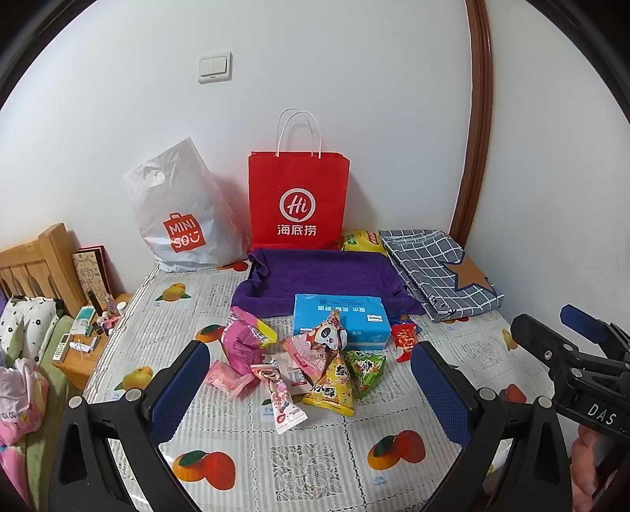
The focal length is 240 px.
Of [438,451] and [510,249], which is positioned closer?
[438,451]

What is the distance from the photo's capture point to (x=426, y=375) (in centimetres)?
9.0

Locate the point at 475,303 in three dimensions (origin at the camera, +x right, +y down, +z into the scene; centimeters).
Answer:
(39.0, 7.3, 47.5)

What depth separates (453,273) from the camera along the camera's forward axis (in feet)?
1.892

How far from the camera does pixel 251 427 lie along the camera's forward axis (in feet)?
0.851

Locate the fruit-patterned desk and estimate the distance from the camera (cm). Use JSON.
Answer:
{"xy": [307, 461], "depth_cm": 22.6}

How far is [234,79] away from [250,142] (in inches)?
7.39

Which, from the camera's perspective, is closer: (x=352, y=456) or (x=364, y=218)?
(x=352, y=456)

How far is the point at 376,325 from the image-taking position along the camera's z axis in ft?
1.193

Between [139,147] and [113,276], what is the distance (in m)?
0.491

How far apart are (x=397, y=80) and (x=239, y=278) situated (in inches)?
27.13

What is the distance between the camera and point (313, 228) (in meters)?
0.589

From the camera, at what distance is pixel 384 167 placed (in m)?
0.631

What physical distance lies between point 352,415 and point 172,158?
53.5 cm

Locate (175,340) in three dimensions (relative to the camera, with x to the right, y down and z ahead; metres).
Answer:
(-0.240, 0.120, 0.370)

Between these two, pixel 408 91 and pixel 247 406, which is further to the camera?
pixel 408 91

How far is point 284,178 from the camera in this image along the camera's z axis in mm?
513

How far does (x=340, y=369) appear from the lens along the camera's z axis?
0.962ft
